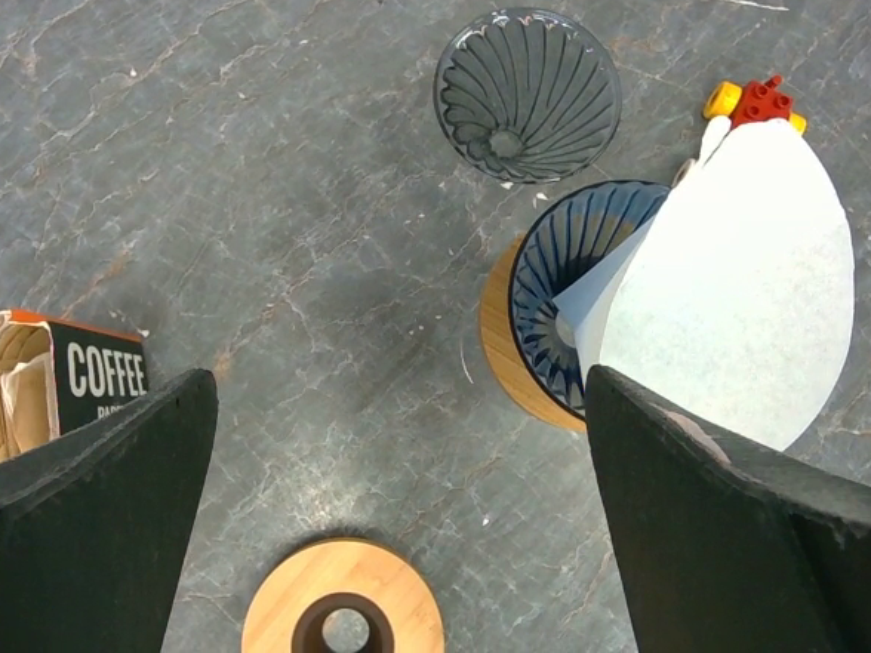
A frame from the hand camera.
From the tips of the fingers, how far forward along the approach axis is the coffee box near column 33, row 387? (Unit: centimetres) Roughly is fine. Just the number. 8
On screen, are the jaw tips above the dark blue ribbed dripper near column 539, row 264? no
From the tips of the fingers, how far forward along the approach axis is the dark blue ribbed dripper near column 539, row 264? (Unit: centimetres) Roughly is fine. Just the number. 8
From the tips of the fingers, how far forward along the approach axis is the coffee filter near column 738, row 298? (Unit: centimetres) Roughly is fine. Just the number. 4
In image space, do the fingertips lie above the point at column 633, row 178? no
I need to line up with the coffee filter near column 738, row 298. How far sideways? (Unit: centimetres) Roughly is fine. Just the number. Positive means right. 10
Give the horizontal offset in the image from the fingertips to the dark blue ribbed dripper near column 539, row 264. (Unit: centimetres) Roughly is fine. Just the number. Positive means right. 5
